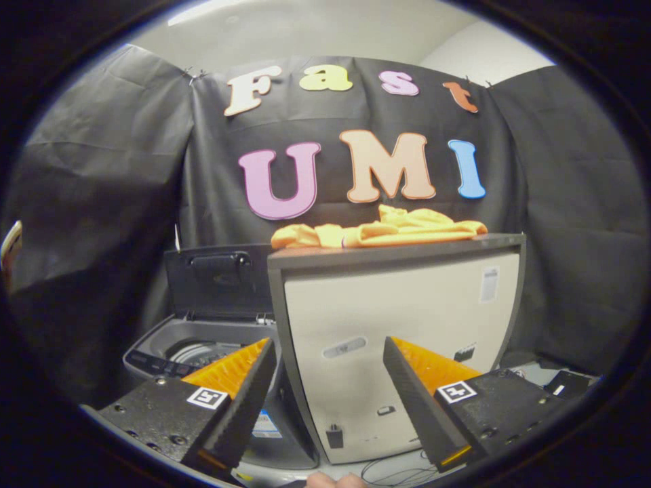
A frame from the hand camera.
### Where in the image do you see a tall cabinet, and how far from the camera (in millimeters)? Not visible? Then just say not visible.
x=400, y=325, 210 mm

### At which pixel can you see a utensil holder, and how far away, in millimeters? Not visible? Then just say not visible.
not visible

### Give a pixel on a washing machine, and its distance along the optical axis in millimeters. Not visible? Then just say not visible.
x=197, y=349, 467 mm

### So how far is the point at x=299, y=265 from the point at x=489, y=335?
295 mm

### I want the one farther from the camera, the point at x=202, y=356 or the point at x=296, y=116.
The point at x=296, y=116

